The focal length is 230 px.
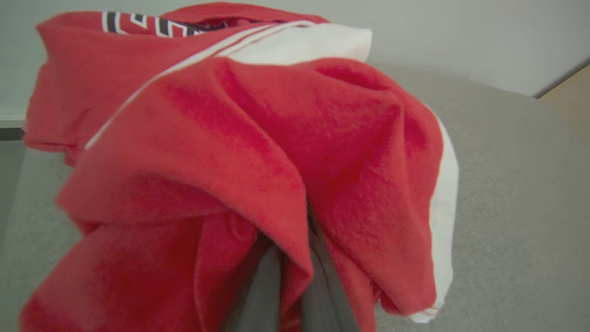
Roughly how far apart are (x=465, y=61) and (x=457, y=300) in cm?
54.8

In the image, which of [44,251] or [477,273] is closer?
[44,251]

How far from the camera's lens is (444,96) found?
27.3 centimetres

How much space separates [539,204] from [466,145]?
0.318 feet

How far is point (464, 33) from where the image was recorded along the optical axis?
1.345 ft

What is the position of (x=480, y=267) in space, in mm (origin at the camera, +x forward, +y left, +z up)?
(162, -142, -62)

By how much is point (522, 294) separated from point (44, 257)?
337mm

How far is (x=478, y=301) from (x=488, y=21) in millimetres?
516

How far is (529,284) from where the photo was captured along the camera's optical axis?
0.551 feet

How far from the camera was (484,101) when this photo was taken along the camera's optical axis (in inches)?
11.74

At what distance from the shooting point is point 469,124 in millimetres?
256

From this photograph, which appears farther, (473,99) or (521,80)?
(521,80)

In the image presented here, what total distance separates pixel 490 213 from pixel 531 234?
49 millimetres

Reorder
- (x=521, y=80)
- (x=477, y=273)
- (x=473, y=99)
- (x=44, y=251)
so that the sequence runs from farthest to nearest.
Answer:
(x=521, y=80) → (x=473, y=99) → (x=477, y=273) → (x=44, y=251)

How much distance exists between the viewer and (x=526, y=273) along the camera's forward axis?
17.2cm

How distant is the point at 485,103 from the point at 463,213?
217 mm

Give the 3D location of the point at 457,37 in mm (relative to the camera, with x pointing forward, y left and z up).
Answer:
(413, -318, 285)

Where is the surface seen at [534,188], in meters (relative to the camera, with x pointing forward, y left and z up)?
(0.230, -0.264, -0.005)

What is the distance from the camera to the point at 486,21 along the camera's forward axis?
391 millimetres

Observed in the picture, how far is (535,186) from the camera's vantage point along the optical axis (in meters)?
0.232

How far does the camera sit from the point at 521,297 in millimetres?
160

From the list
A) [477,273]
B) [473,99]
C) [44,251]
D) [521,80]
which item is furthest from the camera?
[521,80]
